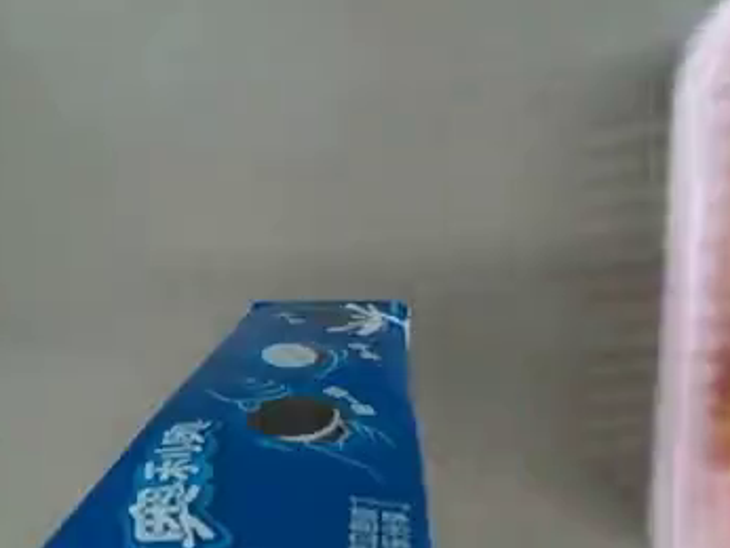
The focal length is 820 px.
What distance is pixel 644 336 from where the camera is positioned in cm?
49.7

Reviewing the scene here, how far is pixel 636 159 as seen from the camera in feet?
1.58

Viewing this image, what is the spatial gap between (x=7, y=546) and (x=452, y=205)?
1.799 ft

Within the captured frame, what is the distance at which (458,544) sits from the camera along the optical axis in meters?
0.57

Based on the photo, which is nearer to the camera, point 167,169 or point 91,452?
point 167,169

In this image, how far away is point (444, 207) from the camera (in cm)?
52.9

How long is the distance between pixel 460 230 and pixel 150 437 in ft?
1.33

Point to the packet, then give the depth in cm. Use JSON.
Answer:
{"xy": [258, 523], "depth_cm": 10.9}

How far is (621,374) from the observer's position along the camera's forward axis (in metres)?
0.51

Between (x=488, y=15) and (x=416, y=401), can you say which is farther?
(x=416, y=401)

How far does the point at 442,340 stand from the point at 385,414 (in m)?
0.39

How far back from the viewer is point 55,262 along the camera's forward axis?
2.157ft

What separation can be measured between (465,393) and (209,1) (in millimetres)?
315

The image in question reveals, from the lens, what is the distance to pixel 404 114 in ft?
1.74

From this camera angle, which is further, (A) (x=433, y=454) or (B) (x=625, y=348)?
(A) (x=433, y=454)

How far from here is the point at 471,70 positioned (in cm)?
50.9

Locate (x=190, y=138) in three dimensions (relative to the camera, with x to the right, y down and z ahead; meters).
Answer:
(-0.125, -0.096, 0.589)

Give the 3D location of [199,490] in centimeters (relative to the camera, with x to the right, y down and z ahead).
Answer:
(-2.5, 3.2, 11.9)
